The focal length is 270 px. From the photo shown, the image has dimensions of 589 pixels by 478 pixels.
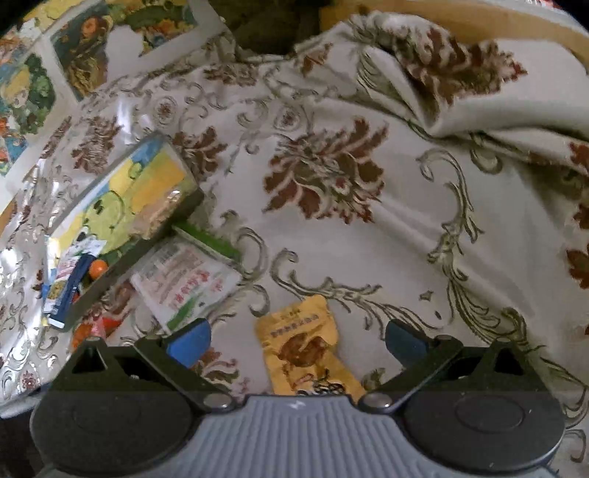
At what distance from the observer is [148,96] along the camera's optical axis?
19.58 inches

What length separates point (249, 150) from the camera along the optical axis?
0.375 meters

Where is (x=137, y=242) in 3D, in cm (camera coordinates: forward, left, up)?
(34.0, 22.7, 1.9)

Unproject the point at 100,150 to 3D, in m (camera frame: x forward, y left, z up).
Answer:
(0.478, 0.460, 0.247)

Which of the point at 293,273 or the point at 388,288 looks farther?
the point at 293,273

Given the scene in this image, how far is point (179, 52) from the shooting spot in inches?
29.08

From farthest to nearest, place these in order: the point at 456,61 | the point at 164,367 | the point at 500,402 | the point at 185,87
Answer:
the point at 185,87 → the point at 456,61 → the point at 164,367 → the point at 500,402

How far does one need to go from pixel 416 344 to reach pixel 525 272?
0.376ft

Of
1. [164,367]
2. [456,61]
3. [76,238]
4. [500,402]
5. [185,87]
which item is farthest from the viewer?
[185,87]

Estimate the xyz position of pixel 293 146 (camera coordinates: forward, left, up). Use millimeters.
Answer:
(340, 7, 144)

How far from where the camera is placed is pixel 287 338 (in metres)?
0.216

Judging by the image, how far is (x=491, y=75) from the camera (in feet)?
0.447

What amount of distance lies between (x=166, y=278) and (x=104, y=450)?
30.2cm

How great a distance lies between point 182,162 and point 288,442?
1.474 feet

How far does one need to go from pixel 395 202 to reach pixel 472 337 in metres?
0.125

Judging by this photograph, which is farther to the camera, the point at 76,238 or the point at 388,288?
the point at 76,238

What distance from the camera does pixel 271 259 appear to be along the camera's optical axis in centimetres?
26.5

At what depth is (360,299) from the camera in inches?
8.43

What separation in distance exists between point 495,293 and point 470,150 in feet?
0.358

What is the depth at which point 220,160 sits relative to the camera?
0.439 m

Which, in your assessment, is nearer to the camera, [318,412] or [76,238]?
[318,412]

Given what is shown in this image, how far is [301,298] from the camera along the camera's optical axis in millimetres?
229

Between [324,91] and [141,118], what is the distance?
1.399ft
